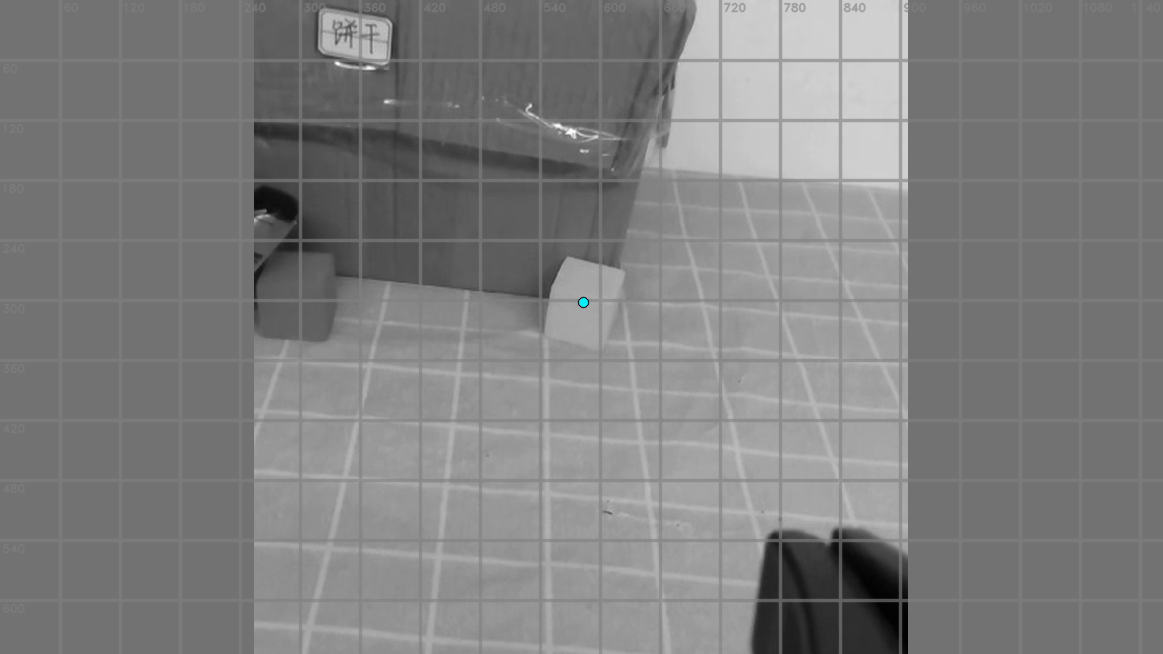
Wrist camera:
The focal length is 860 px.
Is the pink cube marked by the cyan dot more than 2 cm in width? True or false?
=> true
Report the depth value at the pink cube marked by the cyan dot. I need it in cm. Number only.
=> 51.6
